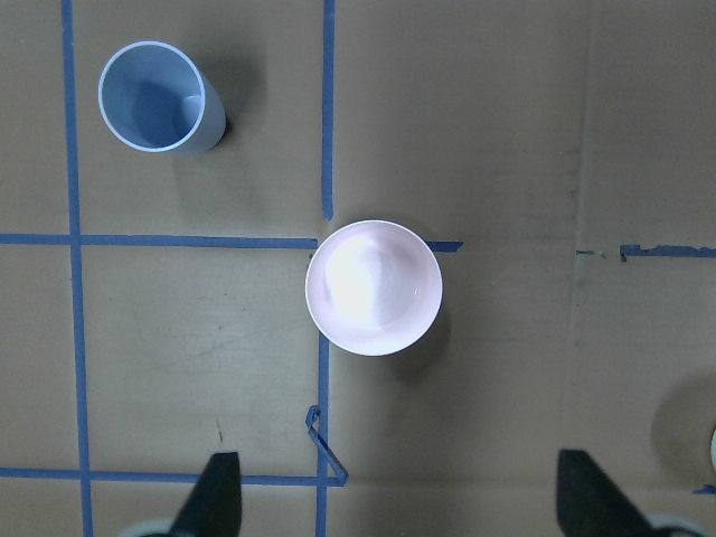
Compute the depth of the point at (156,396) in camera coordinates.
510 mm
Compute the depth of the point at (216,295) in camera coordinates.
498 mm
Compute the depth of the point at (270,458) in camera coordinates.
517 mm
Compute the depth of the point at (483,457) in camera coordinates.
515 mm
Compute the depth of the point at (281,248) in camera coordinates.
492 mm
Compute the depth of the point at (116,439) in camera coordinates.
516 mm
